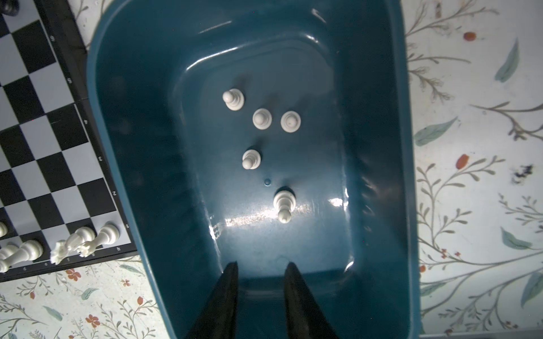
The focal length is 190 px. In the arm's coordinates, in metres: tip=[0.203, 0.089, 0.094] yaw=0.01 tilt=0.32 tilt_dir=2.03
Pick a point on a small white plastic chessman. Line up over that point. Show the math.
Small white plastic chessman: pixel (232, 97)
Where the gripper would land: (272, 207)
Offset right in the image ≈ -0.029 m
Offset up in the image ≈ 0.088 m
Image right, in the arm's axes = (cos(yaw), sin(yaw)) = (cos(0.01), sin(0.01)) = (1.000, 0.010)
Image up, in the arm's axes = (-sin(yaw), cos(yaw)) = (-0.010, 1.000)
Move = offset right × image right + offset up × image up = -0.029 × (1.000, 0.010) + 0.088 × (-0.010, 1.000) = (-0.030, 0.088) m
New position = tip + move = (0.203, 0.089) + (-0.030, 0.088) = (0.173, 0.177) m
Distance to move = √((-0.030)² + 0.088²) = 0.093 m
Lined up already (within 0.02 m)? 0.093 ≥ 0.02, so no
